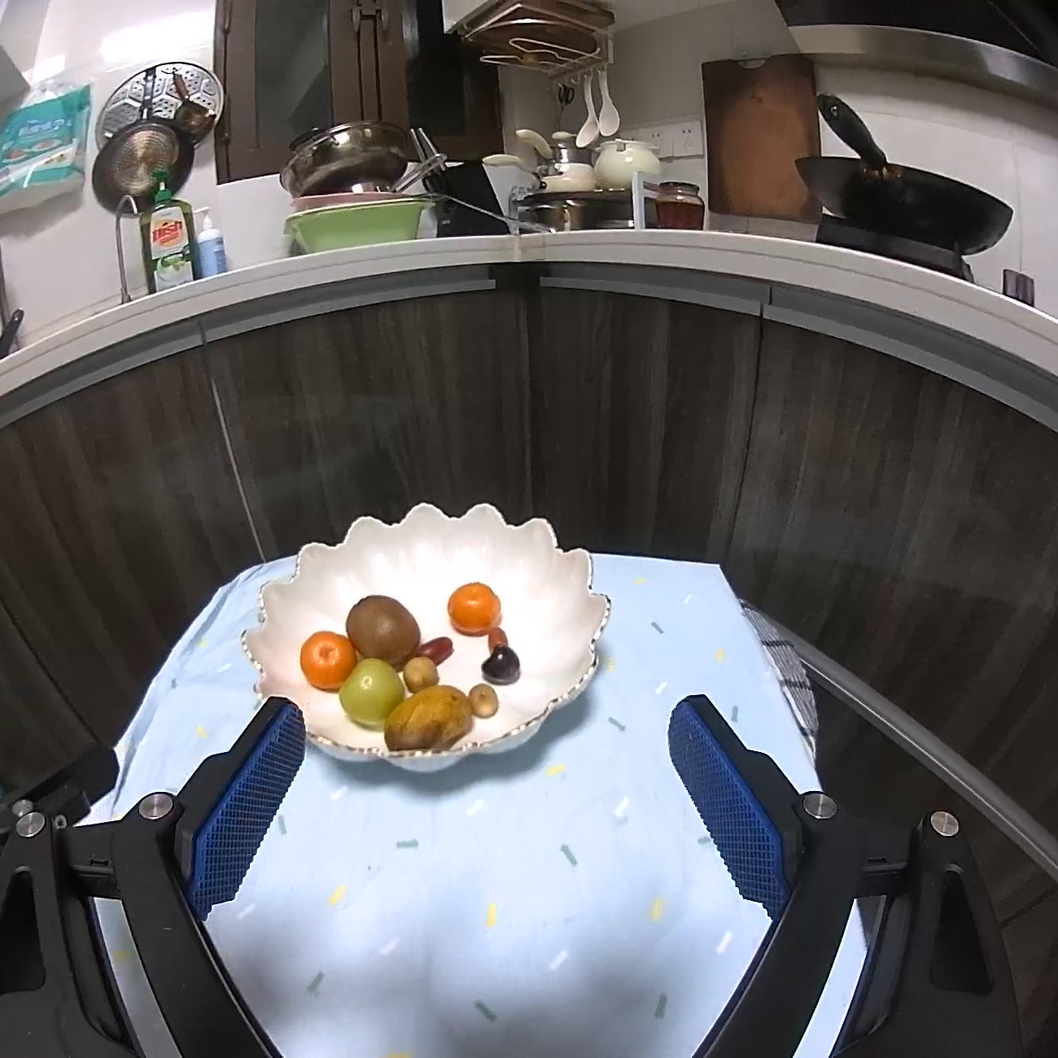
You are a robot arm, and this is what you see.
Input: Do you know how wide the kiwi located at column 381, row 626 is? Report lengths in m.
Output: 0.051 m.
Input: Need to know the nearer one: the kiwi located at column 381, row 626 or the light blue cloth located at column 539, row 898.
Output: The light blue cloth.
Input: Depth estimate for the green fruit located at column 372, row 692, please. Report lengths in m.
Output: 0.335 m.
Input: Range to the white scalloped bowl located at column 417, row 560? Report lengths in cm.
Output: 48.6 cm.
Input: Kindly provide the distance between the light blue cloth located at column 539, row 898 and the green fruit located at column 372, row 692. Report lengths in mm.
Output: 178 mm.
